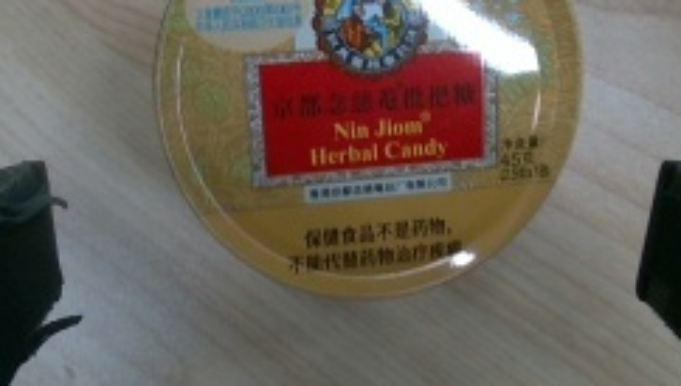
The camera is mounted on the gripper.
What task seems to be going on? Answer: The gripper seems to be lining up to grasp the round tin.
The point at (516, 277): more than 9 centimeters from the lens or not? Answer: yes
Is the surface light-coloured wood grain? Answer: Yes, it is.
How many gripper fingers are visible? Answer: Two.
